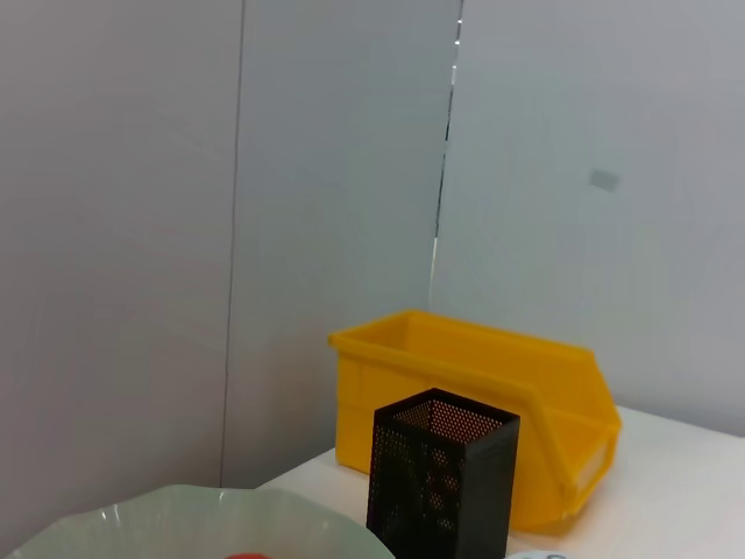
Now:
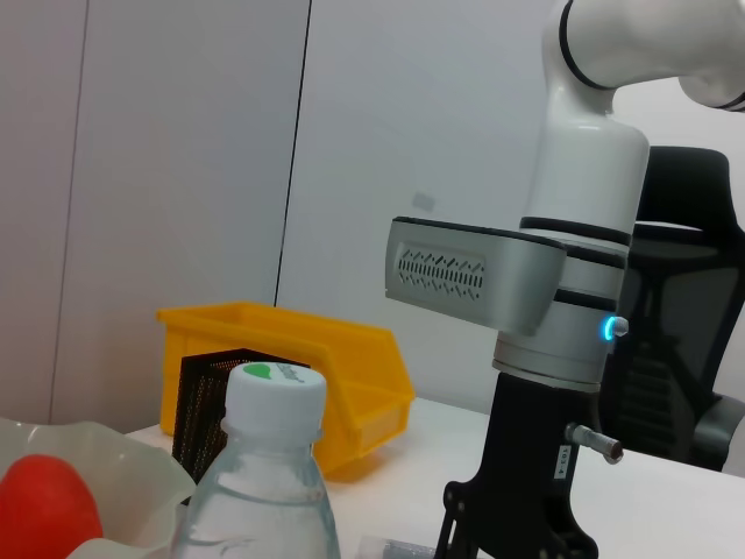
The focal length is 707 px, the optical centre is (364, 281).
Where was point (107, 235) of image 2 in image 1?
[269, 251]
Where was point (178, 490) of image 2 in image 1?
out of view
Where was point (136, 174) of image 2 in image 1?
[295, 179]
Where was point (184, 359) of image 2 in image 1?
[377, 411]
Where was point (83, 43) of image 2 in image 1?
[236, 41]
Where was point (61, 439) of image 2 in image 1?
[250, 508]
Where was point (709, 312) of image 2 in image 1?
out of view
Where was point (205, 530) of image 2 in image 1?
out of view
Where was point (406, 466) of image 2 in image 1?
[617, 508]
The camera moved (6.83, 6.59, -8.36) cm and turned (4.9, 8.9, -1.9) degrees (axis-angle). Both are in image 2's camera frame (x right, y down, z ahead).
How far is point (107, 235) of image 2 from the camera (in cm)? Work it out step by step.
In image 1: (269, 251)
Lens distortion: small
Without the rotation = (269, 251) rotated by (-4.9, -8.9, 1.9) degrees = (154, 307)
Shift in y = 307 - 235 = 72 px
Pixels from centre = 307 - 281 = 26 px
Depth = (focal length * move down - pixels from centre * move ahead) / shift = (707 * 6.59 - 26 * (-8.36)) / 72 = (4659.13 - (-217.36)) / 72 = 4876.49 / 72 = 67.7 cm
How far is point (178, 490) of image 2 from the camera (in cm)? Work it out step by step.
In image 1: out of view, so can't triangulate
Depth ~ 44.0 cm
